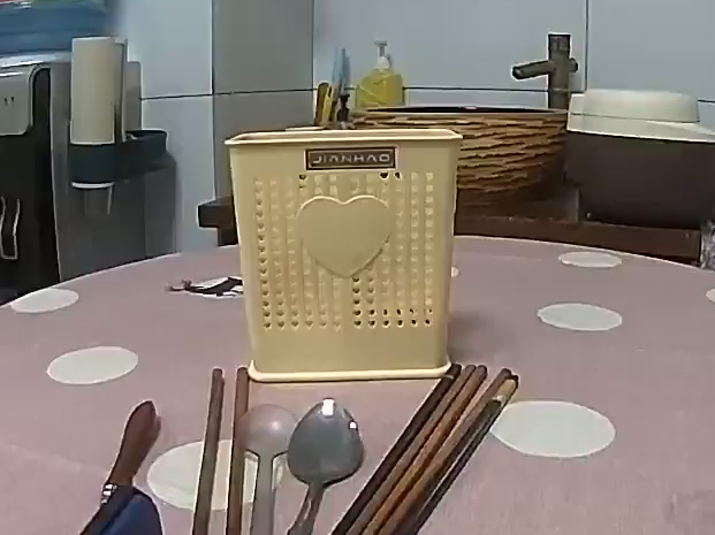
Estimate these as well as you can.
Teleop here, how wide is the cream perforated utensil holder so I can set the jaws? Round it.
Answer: 5 inches
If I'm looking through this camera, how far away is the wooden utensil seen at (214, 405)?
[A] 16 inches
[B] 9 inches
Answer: A
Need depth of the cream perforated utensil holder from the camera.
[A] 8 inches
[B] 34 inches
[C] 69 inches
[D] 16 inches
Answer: D
